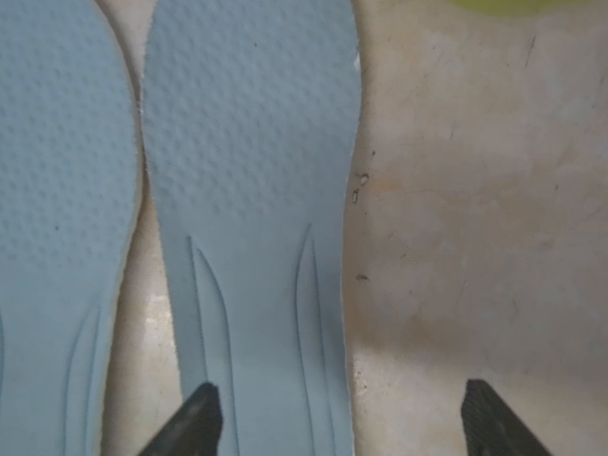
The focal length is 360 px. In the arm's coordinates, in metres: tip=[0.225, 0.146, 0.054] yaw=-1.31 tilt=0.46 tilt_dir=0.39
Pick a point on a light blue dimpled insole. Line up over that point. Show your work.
Light blue dimpled insole: at (252, 74)
Going straight down, the gripper lands at: (354, 323)
Error right in the picture ≈ -0.039 m
Error up in the picture ≈ 0.088 m
Picture right, in the arm's axes = (cos(yaw), sin(yaw)) = (cos(-1.31), sin(-1.31)) = (0.258, -0.966)
Picture up, in the arm's axes = (-sin(yaw), cos(yaw)) = (0.966, 0.258)
Move = error right · picture right + error up · picture up = -0.039 · (0.258, -0.966) + 0.088 · (0.966, 0.258) = (0.075, 0.060) m
Goal = tip + move = (0.225, 0.146) + (0.075, 0.060) = (0.300, 0.206) m
Distance to move = √(0.075² + 0.060²) = 0.096 m
Already lined up (within 0.02 m)? 0.096 ≥ 0.02, so no
